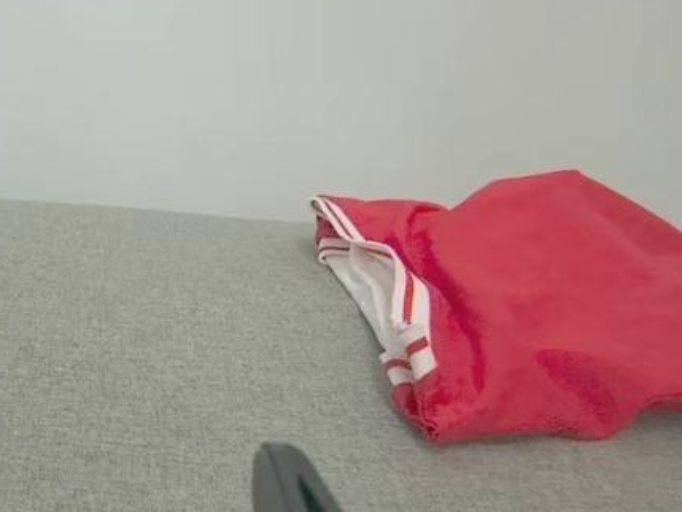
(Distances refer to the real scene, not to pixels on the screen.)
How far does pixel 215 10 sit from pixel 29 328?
378mm

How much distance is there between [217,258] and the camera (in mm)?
385

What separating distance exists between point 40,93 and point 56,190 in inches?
2.89

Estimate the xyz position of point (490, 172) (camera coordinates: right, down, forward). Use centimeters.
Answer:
(11.0, -6.2, 70.1)

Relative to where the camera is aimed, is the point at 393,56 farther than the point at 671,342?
Yes

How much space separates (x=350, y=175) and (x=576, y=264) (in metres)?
0.32

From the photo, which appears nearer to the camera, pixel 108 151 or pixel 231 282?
pixel 231 282

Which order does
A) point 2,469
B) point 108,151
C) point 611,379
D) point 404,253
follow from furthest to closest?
point 108,151, point 404,253, point 611,379, point 2,469

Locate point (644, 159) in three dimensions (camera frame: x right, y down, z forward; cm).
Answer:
(22.8, -6.9, 73.0)

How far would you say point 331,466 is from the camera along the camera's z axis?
0.25 metres

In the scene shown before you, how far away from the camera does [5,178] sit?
599mm

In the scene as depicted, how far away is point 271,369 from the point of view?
0.29 meters

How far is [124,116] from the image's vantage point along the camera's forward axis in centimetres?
60.8

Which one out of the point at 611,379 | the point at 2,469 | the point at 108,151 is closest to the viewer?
the point at 2,469

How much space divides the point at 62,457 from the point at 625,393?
7.87 inches

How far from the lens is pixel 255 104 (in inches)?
24.83

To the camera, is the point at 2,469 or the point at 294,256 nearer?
the point at 2,469

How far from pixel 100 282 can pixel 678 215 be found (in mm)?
561

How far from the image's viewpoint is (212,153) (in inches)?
25.00

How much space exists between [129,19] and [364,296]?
337 mm

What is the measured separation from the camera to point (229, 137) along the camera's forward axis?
634mm

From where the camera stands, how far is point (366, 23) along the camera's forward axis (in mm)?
633

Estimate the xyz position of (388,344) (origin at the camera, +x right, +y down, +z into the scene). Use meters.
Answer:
(0.017, 0.033, 0.308)
